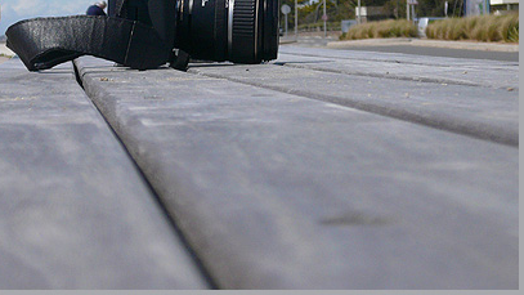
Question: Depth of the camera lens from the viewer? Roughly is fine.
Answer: 1.3 meters

